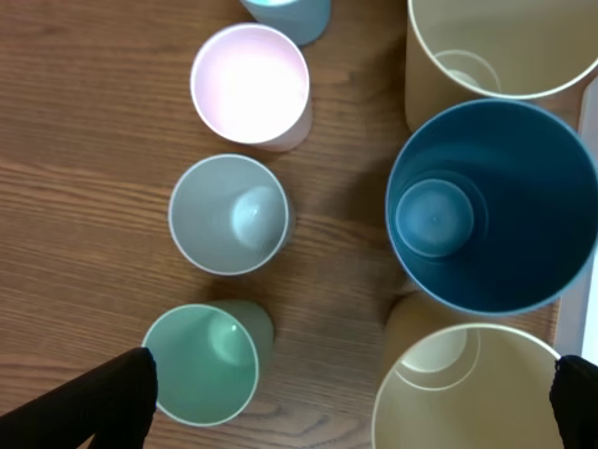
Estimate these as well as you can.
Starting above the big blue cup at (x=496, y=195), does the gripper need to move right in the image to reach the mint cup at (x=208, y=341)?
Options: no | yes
no
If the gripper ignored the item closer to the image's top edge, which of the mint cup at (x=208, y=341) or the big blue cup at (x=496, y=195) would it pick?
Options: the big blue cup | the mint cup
the mint cup
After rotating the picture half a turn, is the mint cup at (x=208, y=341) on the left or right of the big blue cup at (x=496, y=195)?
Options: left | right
right
